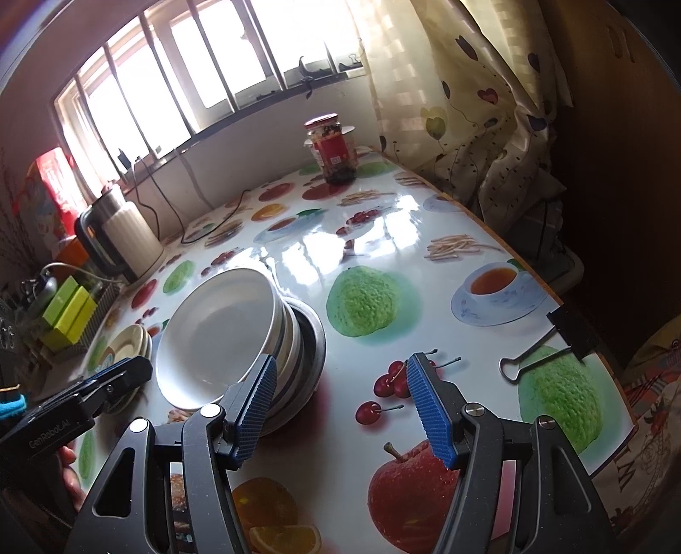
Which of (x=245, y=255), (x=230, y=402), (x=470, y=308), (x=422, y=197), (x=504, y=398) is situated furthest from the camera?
(x=245, y=255)

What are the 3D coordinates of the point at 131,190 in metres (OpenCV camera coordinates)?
(-0.636, -0.303, 0.567)

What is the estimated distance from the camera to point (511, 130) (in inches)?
15.90

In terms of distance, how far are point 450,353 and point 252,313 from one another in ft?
0.496

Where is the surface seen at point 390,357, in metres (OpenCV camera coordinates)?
(0.040, 0.053, 0.200)

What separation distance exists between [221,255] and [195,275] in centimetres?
5.8

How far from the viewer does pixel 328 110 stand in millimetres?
576

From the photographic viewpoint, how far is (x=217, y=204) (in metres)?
0.681

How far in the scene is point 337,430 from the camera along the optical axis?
17.0cm

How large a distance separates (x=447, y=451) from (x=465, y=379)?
118 mm

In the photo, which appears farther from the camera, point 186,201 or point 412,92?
point 186,201

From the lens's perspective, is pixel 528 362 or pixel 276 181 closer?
pixel 528 362

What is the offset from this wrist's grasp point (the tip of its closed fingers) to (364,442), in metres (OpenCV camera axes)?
(0.016, 0.069, 0.028)

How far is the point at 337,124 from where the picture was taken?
41.2 cm

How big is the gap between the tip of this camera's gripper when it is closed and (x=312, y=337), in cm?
5.7

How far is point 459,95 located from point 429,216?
39.3 centimetres

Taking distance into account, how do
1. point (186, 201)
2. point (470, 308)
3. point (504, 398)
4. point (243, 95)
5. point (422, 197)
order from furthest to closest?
point (186, 201), point (243, 95), point (422, 197), point (470, 308), point (504, 398)

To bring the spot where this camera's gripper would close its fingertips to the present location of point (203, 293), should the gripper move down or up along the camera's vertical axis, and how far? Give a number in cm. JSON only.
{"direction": "up", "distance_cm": 3.3}

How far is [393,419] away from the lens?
0.164 m

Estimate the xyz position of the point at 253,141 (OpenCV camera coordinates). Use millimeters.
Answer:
(-231, -396, 595)

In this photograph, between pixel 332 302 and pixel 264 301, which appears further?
pixel 332 302

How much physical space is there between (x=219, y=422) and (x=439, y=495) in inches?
5.39

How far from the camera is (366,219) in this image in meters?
0.353

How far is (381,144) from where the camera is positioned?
572 mm

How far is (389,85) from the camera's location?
44.4 centimetres

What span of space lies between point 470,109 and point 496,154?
11.6cm

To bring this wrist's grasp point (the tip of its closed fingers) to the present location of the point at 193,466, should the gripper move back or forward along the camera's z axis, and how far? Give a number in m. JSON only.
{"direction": "back", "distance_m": 0.082}
